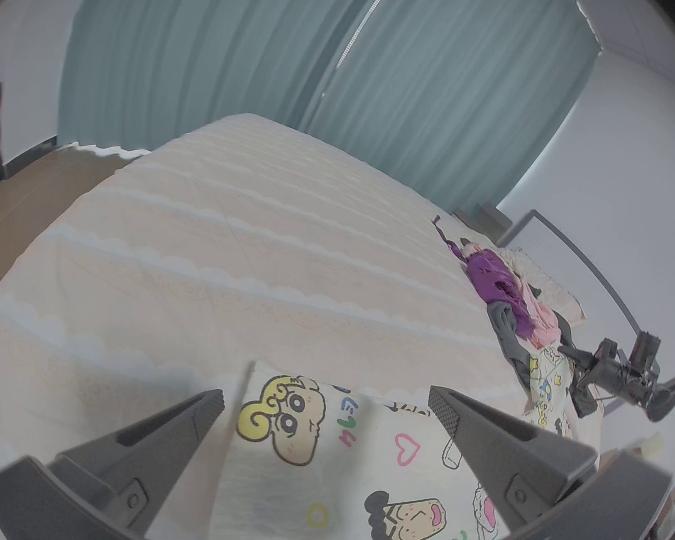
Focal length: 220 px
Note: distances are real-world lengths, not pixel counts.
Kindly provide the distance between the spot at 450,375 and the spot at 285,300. roughly 6.8 inches
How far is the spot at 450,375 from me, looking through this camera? roughly 7.2 inches
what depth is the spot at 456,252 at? roughly 20.8 inches
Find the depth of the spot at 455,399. roughly 2.8 inches
